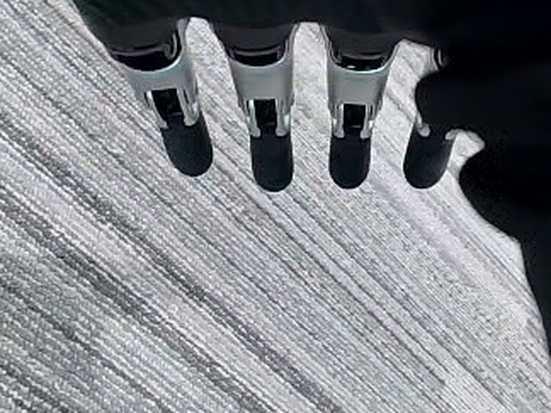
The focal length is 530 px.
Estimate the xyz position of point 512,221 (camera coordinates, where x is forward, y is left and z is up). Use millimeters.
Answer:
(63, -29, -2)

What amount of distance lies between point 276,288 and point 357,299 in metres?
0.078

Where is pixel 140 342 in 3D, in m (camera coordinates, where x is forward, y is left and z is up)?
(0.309, 0.080, -0.080)

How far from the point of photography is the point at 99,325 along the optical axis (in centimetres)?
30.1

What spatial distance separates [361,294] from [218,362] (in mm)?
145

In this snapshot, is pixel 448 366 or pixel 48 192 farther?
pixel 448 366

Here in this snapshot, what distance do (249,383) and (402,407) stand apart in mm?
138

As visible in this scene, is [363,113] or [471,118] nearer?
[471,118]

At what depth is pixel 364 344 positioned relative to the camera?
0.406 metres

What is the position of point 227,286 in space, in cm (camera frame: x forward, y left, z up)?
(36.1, 3.3, -5.5)

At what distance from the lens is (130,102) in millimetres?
382

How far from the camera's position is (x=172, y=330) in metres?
0.324

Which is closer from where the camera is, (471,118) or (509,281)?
(471,118)

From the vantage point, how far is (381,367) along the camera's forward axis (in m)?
0.404

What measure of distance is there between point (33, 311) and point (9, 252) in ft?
0.114

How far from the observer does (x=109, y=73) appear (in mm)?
383

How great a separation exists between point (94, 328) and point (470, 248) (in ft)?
1.259

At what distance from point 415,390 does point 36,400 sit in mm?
282

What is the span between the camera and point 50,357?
27.9 cm

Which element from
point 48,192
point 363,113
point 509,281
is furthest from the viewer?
point 509,281

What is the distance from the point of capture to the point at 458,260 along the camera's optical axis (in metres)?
0.515

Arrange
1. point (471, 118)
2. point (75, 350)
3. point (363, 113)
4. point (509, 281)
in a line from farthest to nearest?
point (509, 281) > point (75, 350) > point (363, 113) > point (471, 118)

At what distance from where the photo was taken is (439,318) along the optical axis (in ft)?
1.525
